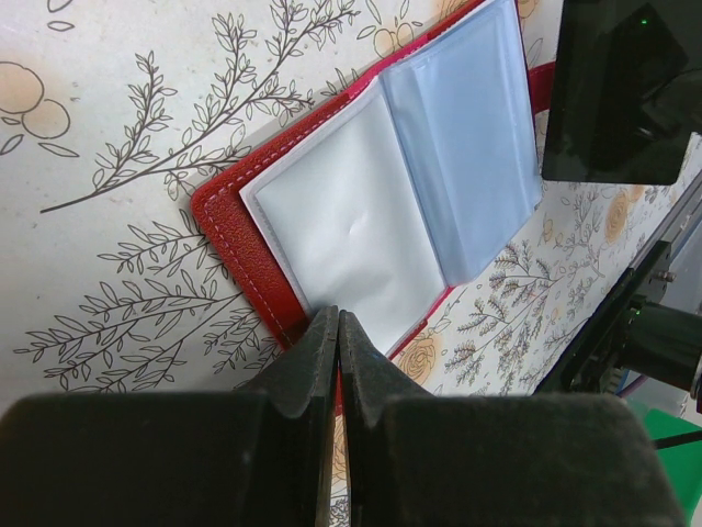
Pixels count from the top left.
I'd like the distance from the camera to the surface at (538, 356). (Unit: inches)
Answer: ~11.3 in
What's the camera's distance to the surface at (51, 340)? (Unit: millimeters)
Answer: ~101 mm
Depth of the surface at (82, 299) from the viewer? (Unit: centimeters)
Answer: ~10.3 cm
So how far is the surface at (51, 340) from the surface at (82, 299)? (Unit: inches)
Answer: ~0.5 in
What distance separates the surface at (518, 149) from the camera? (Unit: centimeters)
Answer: ~19.0 cm
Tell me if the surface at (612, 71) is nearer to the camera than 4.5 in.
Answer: no
